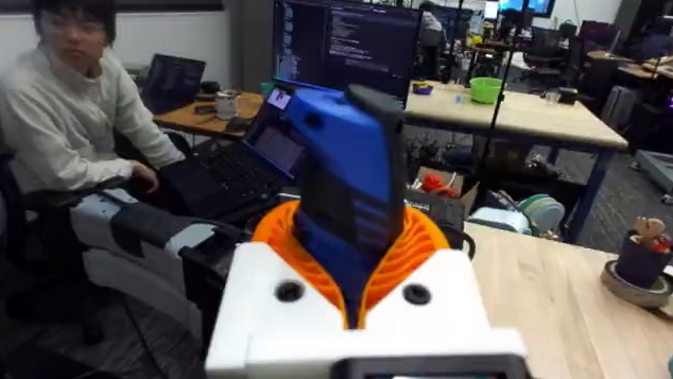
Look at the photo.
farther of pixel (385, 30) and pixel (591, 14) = pixel (591, 14)
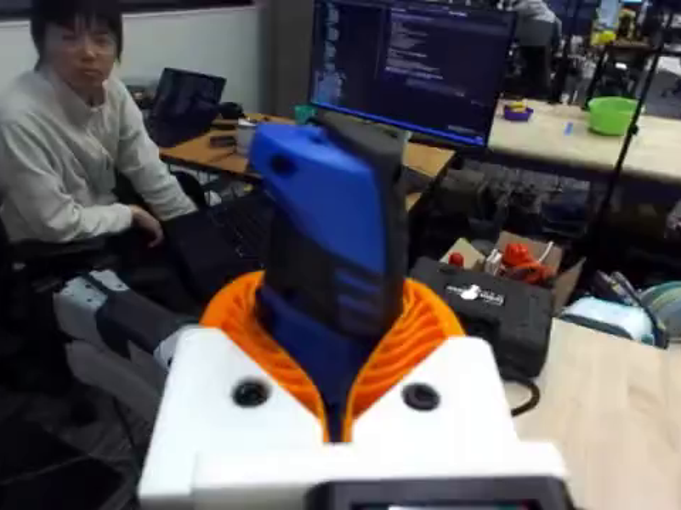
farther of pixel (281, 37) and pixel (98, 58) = pixel (281, 37)
